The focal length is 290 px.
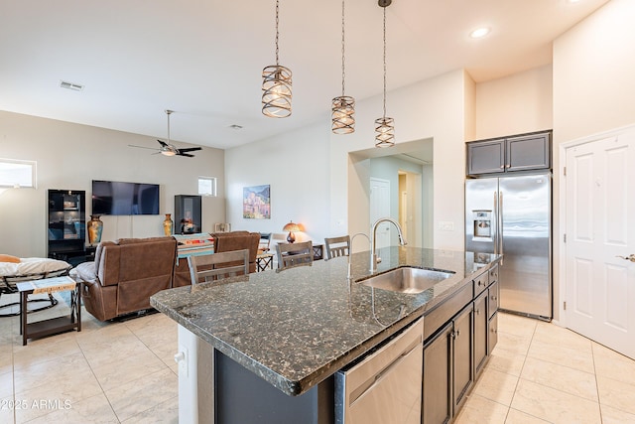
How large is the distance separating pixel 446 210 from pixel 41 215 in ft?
24.9

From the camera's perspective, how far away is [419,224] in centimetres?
845

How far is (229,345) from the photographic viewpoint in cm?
97

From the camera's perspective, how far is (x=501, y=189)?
12.3 ft

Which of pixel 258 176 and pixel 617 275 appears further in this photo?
pixel 258 176

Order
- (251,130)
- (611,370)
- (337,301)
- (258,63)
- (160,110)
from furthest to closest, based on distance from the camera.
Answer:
(251,130) > (160,110) > (258,63) > (611,370) > (337,301)

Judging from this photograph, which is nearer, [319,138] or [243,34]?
[243,34]

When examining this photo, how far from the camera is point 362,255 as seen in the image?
2.83 meters

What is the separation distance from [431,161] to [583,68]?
503cm

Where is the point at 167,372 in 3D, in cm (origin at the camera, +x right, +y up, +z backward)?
(-128, -137, -250)

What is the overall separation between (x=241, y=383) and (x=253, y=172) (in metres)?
7.15

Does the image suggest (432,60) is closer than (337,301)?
No

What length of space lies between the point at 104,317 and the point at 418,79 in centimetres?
515

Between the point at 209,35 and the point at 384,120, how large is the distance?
2195mm

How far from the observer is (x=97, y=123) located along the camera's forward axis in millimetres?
6328

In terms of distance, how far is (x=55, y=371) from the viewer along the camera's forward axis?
8.16 ft

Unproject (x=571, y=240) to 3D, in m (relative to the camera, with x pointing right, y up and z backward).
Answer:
(2.84, -0.32, -3.28)

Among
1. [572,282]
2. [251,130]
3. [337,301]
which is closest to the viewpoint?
[337,301]

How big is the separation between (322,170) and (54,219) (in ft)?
17.7

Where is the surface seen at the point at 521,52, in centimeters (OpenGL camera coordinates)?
(255, 200, -366)

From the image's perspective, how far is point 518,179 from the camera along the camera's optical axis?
144 inches

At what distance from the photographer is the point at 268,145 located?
7.54 meters

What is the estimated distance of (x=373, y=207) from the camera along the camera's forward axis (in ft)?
22.5
